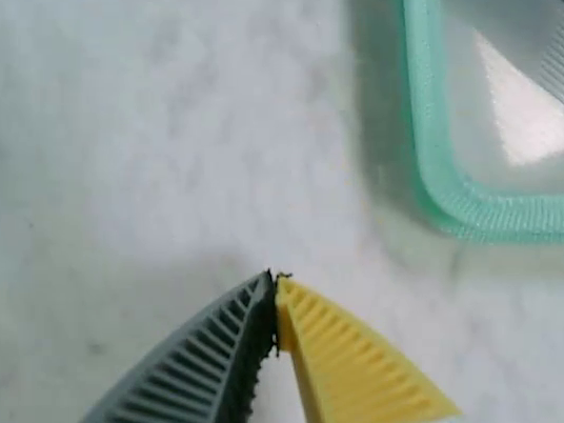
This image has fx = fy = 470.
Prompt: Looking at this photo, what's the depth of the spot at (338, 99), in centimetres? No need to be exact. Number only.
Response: 19

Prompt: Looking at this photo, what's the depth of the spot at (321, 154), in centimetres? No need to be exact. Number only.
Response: 19

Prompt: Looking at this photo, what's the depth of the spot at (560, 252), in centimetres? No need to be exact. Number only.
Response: 18

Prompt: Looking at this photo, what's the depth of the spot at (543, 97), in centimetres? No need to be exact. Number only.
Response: 20

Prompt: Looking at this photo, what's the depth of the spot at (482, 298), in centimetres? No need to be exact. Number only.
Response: 19

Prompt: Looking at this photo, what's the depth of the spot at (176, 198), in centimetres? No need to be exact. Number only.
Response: 19

